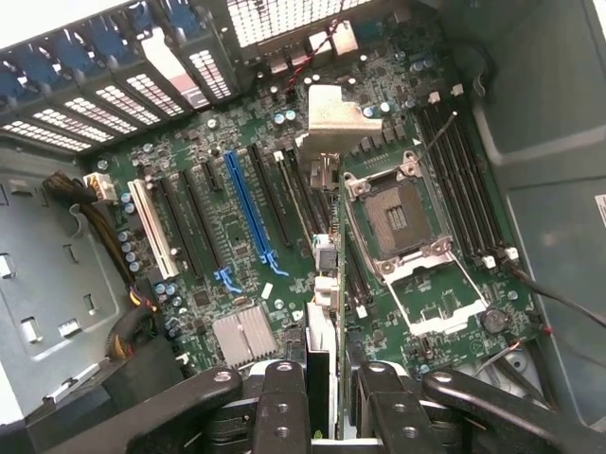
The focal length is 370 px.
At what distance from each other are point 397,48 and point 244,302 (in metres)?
0.25

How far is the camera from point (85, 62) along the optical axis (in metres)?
0.20

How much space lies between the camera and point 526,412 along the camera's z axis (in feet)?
0.28

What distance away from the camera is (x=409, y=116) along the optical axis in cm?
31.9

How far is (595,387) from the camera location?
0.938 ft

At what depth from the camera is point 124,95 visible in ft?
0.79

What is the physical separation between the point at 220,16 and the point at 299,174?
13.1cm

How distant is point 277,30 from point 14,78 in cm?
16.9

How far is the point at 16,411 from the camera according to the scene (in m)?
0.18

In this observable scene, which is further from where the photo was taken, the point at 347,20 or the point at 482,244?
the point at 482,244

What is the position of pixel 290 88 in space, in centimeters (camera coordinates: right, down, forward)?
(-1.0, -11.8, 30.6)

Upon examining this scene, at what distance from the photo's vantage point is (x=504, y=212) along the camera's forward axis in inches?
12.71

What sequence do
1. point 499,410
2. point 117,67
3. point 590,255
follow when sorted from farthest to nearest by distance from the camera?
point 590,255, point 117,67, point 499,410

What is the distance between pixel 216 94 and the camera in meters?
0.29

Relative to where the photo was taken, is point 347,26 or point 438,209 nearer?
point 347,26

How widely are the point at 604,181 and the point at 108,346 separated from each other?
0.33 m

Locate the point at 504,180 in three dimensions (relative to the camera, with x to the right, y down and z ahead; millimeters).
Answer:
(171, -44, 312)

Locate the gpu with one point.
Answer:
(327, 283)
